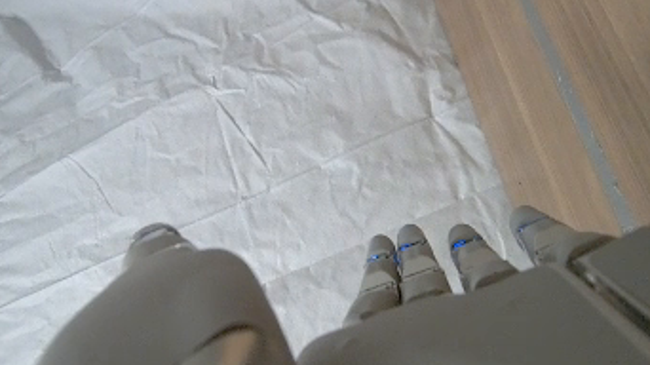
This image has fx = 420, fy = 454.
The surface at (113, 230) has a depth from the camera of 67.2 cm.
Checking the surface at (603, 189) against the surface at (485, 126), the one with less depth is the surface at (603, 189).
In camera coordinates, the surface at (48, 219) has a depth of 71.7 cm.
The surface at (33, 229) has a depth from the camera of 72.3 cm.
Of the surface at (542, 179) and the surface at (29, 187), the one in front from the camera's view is the surface at (542, 179).
